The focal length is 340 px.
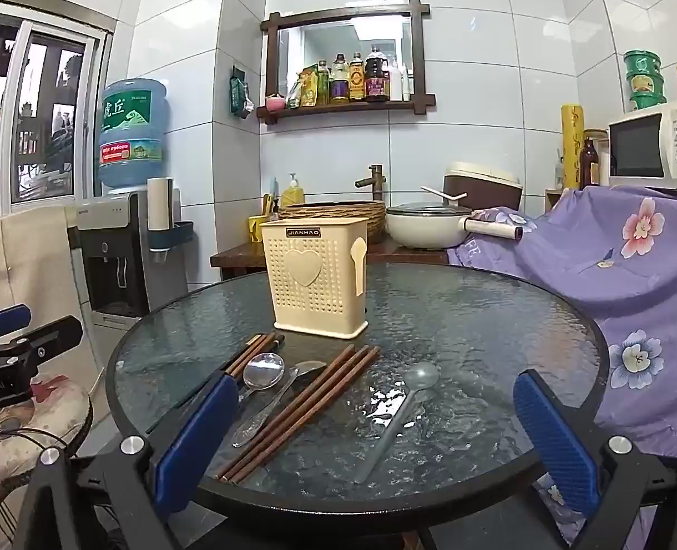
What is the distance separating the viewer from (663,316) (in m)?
0.430

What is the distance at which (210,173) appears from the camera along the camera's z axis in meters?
1.145

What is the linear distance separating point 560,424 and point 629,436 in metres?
0.643

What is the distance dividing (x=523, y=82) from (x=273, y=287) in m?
1.422

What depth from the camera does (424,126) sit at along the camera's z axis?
1.330 meters

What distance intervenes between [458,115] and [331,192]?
0.656 meters

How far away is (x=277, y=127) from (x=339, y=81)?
36.5 cm

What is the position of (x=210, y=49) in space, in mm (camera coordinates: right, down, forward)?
(-513, -846, 1029)

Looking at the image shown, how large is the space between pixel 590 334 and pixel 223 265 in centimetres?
108.1

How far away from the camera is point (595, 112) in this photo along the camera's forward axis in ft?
3.283

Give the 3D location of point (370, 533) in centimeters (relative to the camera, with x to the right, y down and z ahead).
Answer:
(1.7, 17.4, 18.1)

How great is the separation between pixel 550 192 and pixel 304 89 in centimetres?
114.7

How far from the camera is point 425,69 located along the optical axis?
1.262 m

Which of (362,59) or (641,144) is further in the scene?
(362,59)

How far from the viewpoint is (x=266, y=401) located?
0.327 meters

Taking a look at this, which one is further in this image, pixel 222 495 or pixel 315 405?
pixel 315 405

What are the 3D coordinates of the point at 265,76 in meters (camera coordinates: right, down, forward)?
(-0.365, -0.926, 1.395)

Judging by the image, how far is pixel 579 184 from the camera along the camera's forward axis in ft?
3.491

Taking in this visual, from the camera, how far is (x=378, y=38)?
1.273m

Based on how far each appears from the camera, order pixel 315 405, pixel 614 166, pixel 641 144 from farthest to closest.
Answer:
pixel 614 166
pixel 641 144
pixel 315 405

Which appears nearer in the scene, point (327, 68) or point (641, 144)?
point (641, 144)

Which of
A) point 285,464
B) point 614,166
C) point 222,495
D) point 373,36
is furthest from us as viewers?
point 373,36

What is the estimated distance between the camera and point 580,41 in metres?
0.965
